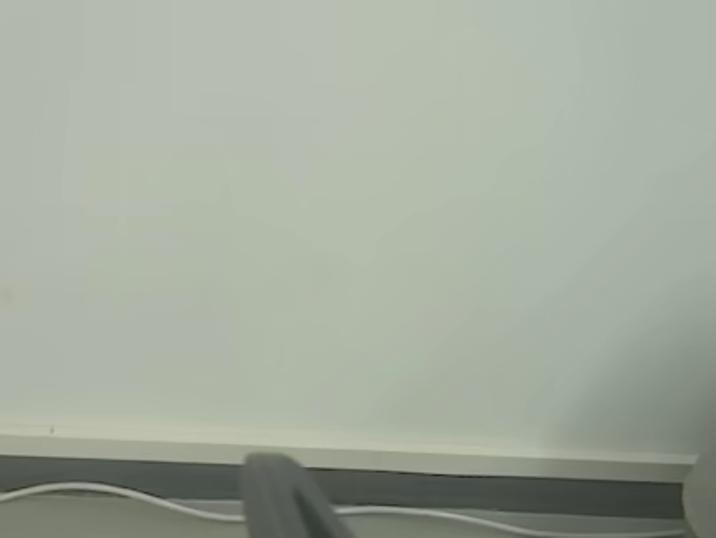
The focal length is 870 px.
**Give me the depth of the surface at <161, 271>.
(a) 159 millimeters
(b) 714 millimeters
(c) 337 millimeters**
b

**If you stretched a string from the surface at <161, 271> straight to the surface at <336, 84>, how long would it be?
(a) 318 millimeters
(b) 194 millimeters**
b

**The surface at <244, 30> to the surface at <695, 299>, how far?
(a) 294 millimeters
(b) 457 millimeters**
b

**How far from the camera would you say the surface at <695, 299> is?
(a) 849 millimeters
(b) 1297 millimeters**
a

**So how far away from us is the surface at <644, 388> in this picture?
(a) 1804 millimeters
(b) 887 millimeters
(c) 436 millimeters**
b

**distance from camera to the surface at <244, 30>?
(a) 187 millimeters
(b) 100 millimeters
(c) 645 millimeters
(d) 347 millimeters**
c

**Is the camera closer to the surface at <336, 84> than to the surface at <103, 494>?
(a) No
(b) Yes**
b

